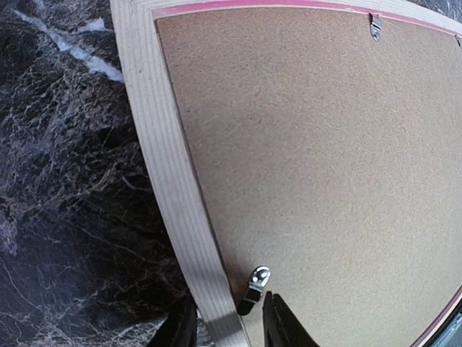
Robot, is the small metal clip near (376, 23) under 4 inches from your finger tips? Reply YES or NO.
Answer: NO.
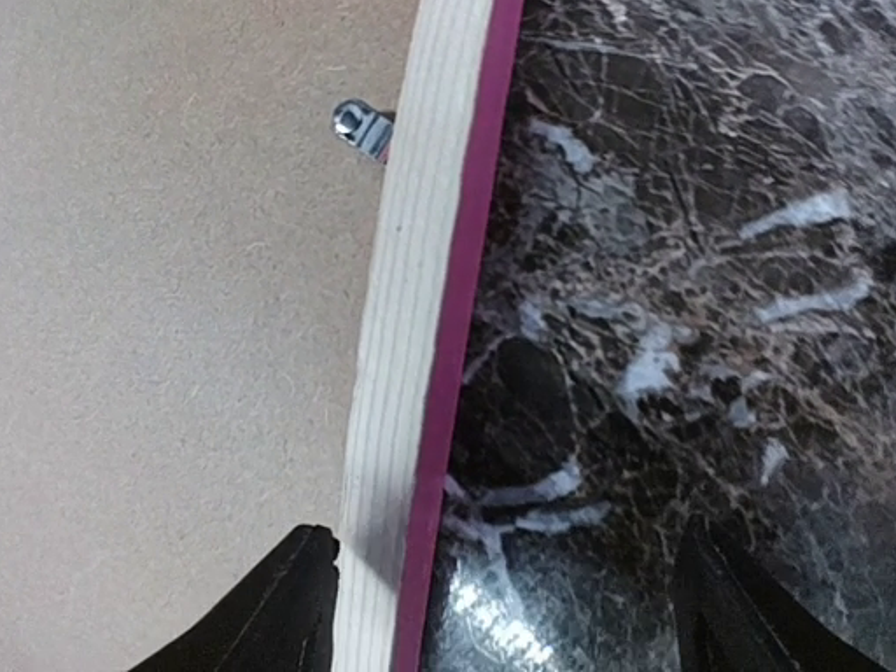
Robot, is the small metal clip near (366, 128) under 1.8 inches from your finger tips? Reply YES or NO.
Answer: NO.
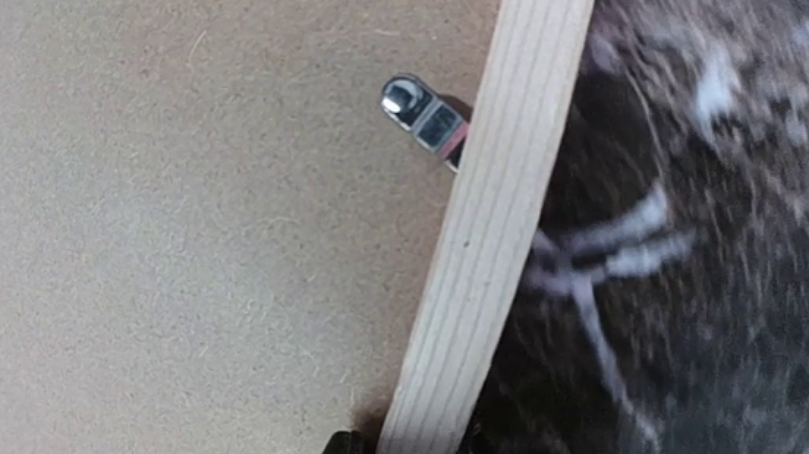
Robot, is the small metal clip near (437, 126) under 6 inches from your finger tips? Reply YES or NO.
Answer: YES.
